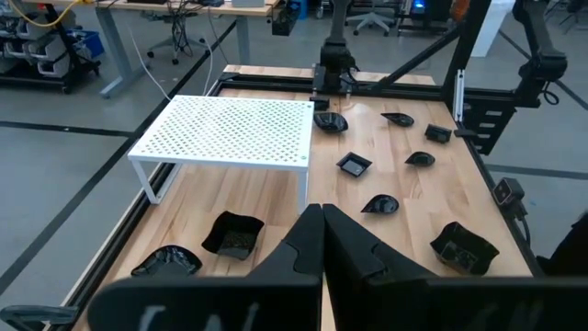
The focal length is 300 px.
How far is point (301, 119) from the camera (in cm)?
61.6
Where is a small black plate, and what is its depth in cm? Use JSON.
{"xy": [354, 165], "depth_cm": 70.0}
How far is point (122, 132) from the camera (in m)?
2.216
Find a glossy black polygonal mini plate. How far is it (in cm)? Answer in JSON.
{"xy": [172, 261], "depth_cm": 48.4}
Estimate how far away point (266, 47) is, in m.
3.348
